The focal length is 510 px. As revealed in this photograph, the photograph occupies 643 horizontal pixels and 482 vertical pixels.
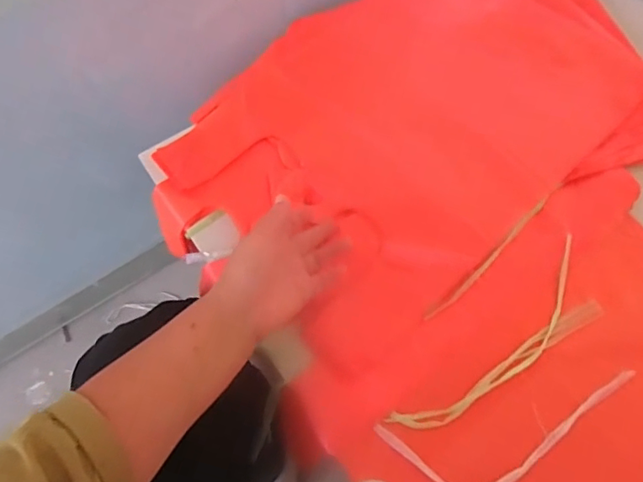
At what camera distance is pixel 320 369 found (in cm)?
52.6

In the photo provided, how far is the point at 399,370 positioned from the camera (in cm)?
52.0

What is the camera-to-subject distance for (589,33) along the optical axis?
643mm

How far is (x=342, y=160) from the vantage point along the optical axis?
23.77 inches

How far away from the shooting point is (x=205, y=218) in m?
0.587

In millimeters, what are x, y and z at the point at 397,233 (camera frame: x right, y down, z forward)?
(83, -10, 571)

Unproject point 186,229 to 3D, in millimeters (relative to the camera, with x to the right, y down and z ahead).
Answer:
(-156, -15, 585)

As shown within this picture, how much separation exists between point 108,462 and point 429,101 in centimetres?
50.8

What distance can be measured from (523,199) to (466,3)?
28.0 centimetres

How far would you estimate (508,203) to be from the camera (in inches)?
23.49

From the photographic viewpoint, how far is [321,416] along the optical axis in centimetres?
52.0

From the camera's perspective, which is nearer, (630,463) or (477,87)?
(630,463)

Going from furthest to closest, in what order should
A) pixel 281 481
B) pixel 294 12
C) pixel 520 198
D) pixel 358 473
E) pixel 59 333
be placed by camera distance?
pixel 59 333 → pixel 281 481 → pixel 294 12 → pixel 520 198 → pixel 358 473

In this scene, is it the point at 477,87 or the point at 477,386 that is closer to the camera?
the point at 477,386

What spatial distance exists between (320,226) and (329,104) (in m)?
0.175

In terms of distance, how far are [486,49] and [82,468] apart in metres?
0.617

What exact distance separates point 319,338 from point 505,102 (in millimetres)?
365

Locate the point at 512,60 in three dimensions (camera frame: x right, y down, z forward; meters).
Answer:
(0.238, -0.227, 0.640)

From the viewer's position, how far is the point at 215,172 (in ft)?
1.981

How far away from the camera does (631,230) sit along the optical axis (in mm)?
600

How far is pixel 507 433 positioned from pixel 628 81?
0.445m

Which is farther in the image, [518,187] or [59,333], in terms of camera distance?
[59,333]

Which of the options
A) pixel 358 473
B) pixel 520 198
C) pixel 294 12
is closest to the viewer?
pixel 358 473
